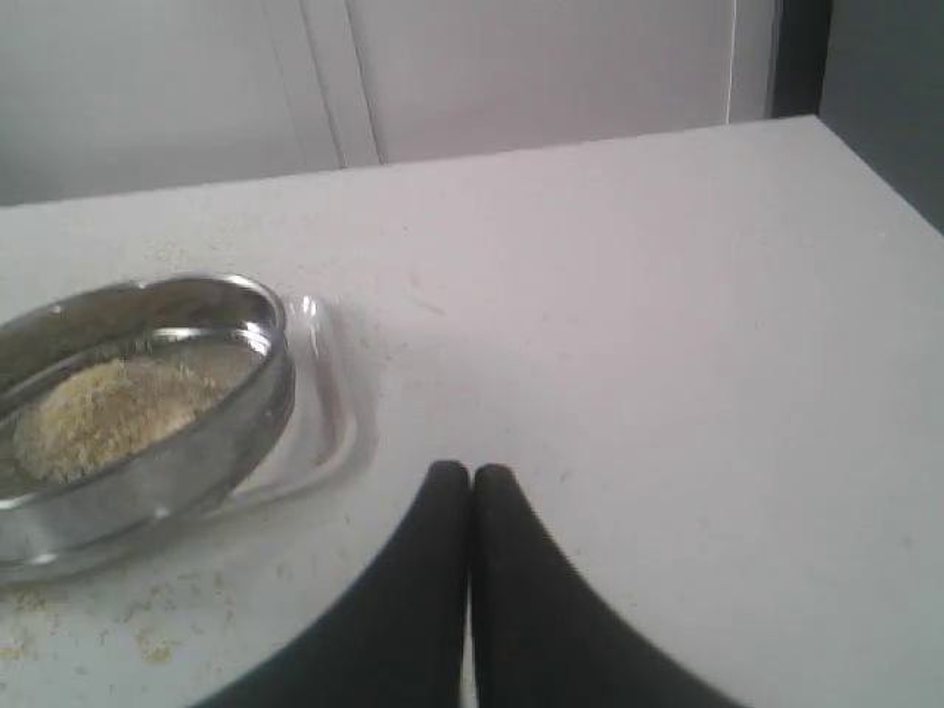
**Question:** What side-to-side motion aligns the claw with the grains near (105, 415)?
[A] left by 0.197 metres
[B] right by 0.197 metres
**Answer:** [A] left by 0.197 metres

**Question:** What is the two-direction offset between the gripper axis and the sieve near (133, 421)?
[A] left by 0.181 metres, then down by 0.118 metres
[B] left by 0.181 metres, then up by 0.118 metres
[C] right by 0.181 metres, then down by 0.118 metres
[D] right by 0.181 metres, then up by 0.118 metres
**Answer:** [A] left by 0.181 metres, then down by 0.118 metres

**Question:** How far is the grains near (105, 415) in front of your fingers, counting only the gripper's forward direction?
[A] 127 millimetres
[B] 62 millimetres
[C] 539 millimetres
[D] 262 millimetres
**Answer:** [D] 262 millimetres

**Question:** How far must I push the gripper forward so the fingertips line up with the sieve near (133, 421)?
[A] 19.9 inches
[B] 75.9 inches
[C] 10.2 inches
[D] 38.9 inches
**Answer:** [C] 10.2 inches

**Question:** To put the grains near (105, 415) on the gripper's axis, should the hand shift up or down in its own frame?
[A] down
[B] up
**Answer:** [A] down

